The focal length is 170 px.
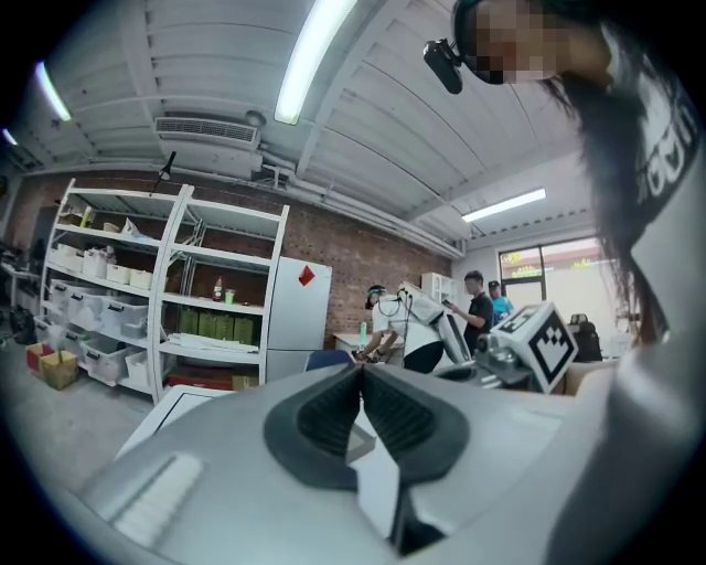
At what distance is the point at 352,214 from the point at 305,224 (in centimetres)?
69.5

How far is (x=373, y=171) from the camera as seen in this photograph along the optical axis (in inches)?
76.03

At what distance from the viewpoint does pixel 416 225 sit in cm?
310.5

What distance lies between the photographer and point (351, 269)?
243.0 centimetres

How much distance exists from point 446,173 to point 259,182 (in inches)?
93.32

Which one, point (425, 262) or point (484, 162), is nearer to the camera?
point (484, 162)

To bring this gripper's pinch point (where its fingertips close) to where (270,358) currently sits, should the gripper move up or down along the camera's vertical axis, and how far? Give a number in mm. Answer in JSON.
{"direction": "down", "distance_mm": 616}

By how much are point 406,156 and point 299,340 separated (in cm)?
228.2

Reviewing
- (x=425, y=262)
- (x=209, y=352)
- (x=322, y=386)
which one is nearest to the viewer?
(x=322, y=386)

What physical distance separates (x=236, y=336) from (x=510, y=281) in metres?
4.718

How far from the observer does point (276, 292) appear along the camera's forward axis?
1.368 metres

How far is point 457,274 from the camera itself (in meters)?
3.698

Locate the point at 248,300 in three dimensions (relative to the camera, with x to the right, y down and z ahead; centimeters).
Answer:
(-124.6, 21.8, 173.8)

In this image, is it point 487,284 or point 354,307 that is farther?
point 487,284

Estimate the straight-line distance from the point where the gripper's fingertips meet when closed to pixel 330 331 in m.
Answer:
2.180

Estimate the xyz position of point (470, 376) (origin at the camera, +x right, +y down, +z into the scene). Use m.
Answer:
(0.144, 0.119, 0.168)

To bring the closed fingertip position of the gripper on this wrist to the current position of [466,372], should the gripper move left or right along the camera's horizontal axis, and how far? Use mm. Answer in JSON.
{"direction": "right", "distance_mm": 135}

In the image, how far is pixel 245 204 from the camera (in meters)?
1.777

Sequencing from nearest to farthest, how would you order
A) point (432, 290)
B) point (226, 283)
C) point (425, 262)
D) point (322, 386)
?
point (322, 386), point (226, 283), point (432, 290), point (425, 262)

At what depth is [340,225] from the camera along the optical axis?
2.404 metres

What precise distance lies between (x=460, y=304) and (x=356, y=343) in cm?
294.7

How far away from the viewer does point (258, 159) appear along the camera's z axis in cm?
140.7

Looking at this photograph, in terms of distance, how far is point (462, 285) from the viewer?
11.522 ft

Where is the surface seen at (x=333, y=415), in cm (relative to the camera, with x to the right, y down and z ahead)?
(-1.1, 6.8, 7.1)

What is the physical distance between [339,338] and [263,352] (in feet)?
3.179

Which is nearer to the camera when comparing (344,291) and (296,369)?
(296,369)

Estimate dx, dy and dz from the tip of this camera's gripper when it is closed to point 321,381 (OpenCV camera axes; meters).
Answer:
(-0.026, -0.002, -0.032)
